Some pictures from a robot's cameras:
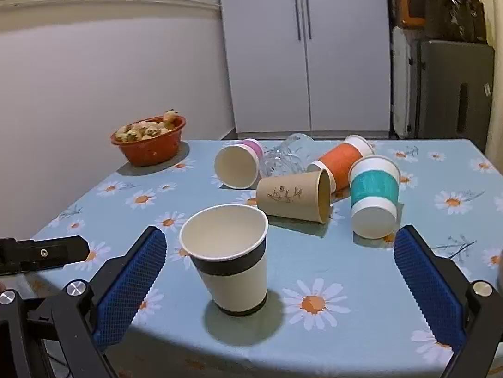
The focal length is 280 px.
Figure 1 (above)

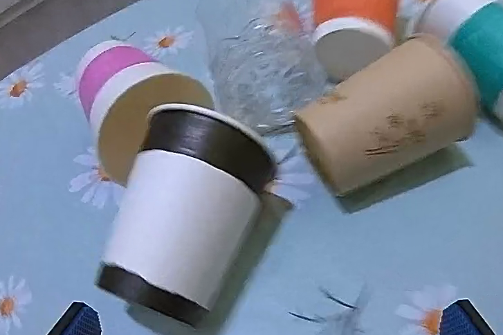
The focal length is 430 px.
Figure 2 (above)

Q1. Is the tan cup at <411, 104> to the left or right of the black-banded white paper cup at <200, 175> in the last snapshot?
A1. right

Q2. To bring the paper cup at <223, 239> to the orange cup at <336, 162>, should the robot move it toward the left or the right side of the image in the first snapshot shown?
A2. right

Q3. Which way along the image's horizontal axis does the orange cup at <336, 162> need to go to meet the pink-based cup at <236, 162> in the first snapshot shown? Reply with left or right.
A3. left

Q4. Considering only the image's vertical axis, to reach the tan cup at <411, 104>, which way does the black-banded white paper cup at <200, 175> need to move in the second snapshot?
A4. up

